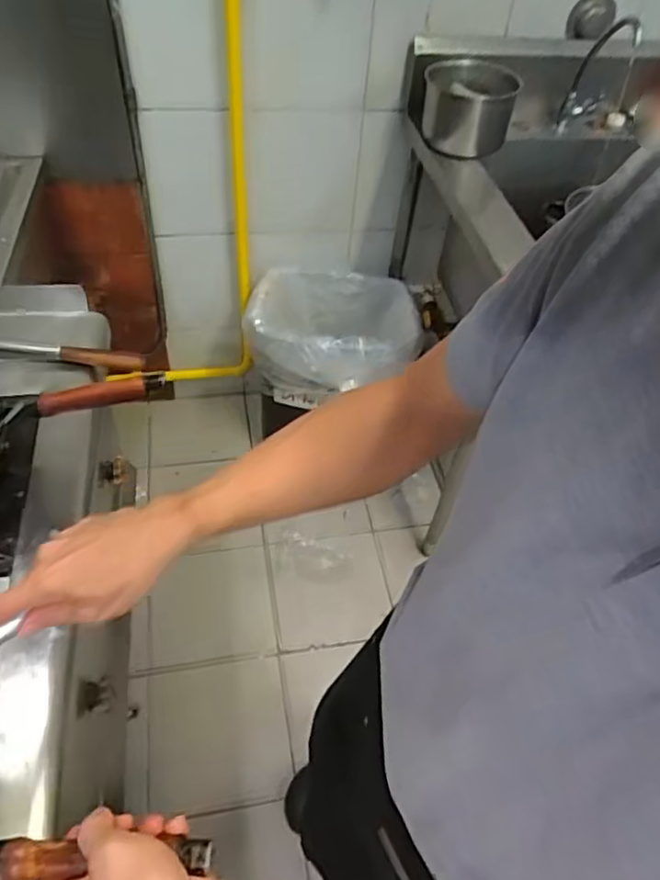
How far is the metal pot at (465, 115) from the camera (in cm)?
132.0
